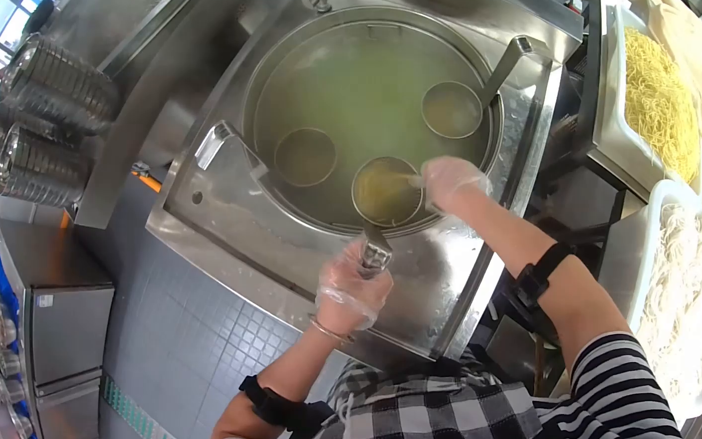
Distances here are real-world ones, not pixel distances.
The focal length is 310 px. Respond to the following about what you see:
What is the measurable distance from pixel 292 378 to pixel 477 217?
0.286m

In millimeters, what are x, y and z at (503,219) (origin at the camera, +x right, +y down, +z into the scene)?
(177, 0, 325)

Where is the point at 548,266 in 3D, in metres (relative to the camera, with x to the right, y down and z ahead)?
(0.205, 0.050, 0.269)

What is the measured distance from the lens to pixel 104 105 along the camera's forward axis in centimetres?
49.8

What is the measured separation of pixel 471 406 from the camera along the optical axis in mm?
212

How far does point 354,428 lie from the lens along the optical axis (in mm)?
219

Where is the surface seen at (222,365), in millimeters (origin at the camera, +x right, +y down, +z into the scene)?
(-603, 677, 1222)

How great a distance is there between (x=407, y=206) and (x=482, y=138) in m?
0.206

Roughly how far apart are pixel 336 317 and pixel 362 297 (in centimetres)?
3.6

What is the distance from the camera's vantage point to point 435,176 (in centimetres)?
41.0

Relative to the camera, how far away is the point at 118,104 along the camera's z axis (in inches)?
21.53

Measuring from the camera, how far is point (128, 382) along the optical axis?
112.5 centimetres

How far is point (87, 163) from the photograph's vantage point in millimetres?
537

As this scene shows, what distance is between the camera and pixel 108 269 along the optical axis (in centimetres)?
122.7

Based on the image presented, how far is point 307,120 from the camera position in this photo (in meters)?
0.635
